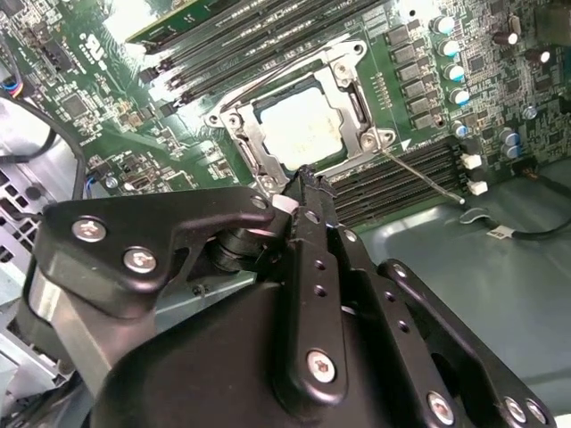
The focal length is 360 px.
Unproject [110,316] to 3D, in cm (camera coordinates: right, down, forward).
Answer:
(-3.3, 2.0, 6.7)

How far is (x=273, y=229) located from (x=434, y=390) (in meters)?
0.063

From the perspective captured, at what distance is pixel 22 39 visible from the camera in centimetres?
19.8

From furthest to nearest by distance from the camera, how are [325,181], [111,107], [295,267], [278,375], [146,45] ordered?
[111,107] > [146,45] > [325,181] > [295,267] > [278,375]

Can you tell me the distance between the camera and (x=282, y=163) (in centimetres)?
22.6

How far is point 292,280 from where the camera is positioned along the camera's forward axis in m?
0.084

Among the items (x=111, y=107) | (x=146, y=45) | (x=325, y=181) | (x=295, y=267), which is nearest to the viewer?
(x=295, y=267)

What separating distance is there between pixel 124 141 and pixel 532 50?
0.245 m

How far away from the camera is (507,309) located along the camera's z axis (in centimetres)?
17.0

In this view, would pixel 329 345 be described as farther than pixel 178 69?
No

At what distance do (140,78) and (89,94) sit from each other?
3.5 cm

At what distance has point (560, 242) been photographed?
18.4 centimetres

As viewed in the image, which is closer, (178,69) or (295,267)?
(295,267)

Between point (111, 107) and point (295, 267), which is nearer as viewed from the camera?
point (295, 267)

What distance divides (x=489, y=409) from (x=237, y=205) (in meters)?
0.079

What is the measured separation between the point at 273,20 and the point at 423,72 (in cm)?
8.9

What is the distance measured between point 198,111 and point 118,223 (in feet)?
0.513

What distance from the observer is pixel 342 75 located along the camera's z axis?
0.650 feet

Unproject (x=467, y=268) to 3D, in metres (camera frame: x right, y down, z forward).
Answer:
(0.105, 0.032, 0.201)

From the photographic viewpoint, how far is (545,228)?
19.4 centimetres

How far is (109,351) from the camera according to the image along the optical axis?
0.062m

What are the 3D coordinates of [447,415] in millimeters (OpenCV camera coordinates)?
(30, 37, 64)

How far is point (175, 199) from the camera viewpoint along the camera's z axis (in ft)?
0.302
